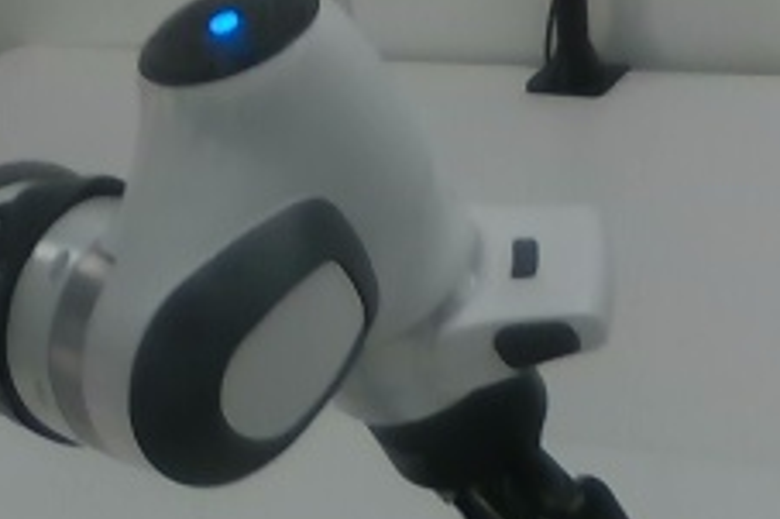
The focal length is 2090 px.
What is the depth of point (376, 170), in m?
0.76
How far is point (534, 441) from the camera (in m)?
0.87
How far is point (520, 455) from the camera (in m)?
0.87
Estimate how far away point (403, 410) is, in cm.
83.2
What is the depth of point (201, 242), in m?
0.72
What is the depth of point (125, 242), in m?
0.74
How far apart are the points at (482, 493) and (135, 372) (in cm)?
23.2
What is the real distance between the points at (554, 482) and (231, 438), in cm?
19.5
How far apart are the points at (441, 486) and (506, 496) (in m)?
0.04
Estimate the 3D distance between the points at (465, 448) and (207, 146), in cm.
19.5
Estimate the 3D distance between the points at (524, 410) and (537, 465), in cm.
2.9
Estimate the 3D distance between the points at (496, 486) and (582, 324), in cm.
11.6
